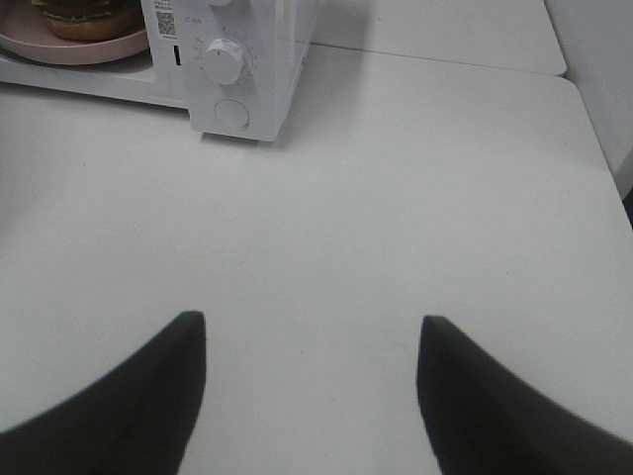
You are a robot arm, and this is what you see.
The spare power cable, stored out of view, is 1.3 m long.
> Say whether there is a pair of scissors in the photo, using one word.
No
> In terms of depth, which comes first from the camera: pixel (215, 59) or pixel (132, 402)?
pixel (132, 402)
> Which lies at a shorter distance from the camera: pixel (284, 160) or pixel (370, 292)?
pixel (370, 292)
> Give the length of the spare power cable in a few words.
1.3 m
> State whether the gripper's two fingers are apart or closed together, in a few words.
Apart, with a gap between
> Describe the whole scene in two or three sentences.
A mostly bare, pale tabletop fills the view, with two dark, blurry gripper fingers reaching in from the bottom edge. At the top left is a light grey appliance with round controls and a small black-and-white square code, and next to it a burger sits on a pinkish plate or tray.
